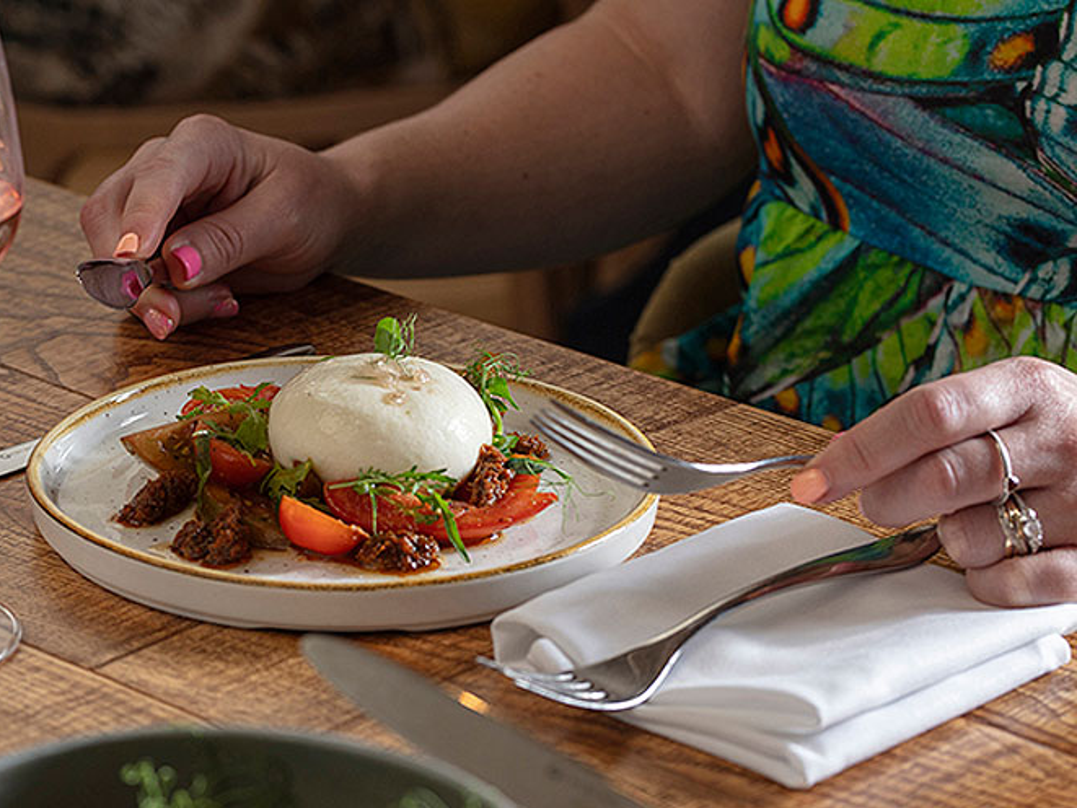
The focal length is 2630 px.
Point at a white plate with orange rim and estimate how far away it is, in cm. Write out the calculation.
Pixel: (302, 579)
Opposite edges: (36, 502), (633, 548)
Span in pixels = sqrt((633 - 36)^2 + (548 - 502)^2) = 599 px
Real span: about 21.7 cm
Distance = focal length * real span / span in pixels = 2630 * 21.7 / 599 = 95.3 cm
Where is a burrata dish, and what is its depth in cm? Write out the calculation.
Pixel: (344, 463)
Opposite edges: (114, 517), (541, 443)
Span in pixels = sqrt((541 - 114)^2 + (517 - 443)^2) = 433 px
Real span: about 16.5 cm
Distance = focal length * real span / span in pixels = 2630 * 16.5 / 433 = 100.2 cm
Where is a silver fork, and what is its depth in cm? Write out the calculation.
Pixel: (665, 649)
Opposite edges: (522, 688), (936, 528)
Span in pixels = sqrt((936 - 522)^2 + (688 - 528)^2) = 444 px
Real span: about 14.9 cm
Distance = focal length * real span / span in pixels = 2630 * 14.9 / 444 = 88.3 cm
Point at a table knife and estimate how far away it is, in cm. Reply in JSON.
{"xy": [518, 761], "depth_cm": 80.2}
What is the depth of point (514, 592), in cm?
93.6
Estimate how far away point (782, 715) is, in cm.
84.9
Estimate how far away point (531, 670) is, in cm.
89.3
